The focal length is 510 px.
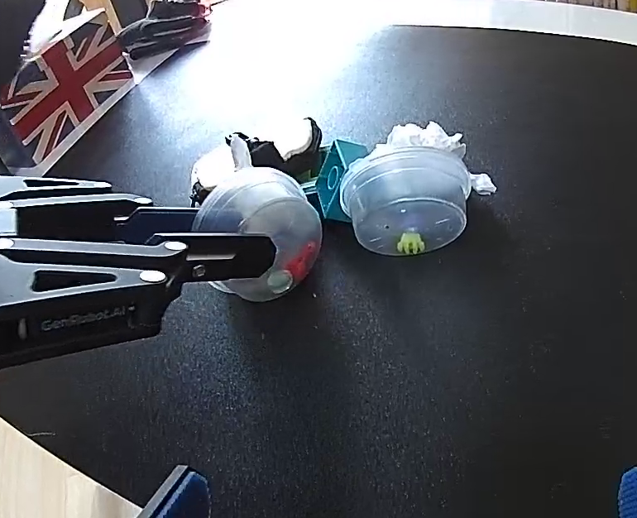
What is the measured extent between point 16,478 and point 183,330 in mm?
806

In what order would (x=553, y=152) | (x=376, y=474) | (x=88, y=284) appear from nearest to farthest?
(x=88, y=284) < (x=376, y=474) < (x=553, y=152)

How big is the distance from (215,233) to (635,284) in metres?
0.183

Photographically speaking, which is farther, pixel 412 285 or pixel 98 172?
pixel 98 172

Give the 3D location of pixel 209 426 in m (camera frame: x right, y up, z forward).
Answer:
(-0.049, -0.071, 0.210)

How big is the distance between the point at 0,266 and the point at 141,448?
4.57 inches

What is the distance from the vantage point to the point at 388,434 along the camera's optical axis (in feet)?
0.608

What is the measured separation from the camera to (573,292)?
8.07 inches

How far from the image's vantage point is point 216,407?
21.6cm

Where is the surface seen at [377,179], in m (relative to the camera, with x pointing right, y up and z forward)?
(0.024, 0.034, 0.212)

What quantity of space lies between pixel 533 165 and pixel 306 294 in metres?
0.147

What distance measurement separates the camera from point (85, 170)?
42.1 cm

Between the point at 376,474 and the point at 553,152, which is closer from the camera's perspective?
the point at 376,474

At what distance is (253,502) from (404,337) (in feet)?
0.308

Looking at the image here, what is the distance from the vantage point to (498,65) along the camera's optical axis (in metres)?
0.360

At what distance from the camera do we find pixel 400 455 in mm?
178

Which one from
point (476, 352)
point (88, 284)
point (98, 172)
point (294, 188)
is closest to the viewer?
point (88, 284)

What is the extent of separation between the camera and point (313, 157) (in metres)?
0.292

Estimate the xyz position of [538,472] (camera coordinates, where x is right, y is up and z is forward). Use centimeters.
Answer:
(7.7, -7.6, 15.8)

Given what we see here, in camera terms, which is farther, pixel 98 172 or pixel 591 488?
pixel 98 172

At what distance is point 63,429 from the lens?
0.760 feet

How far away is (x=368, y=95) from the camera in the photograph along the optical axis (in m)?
0.365

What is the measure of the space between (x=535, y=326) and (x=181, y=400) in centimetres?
16.2
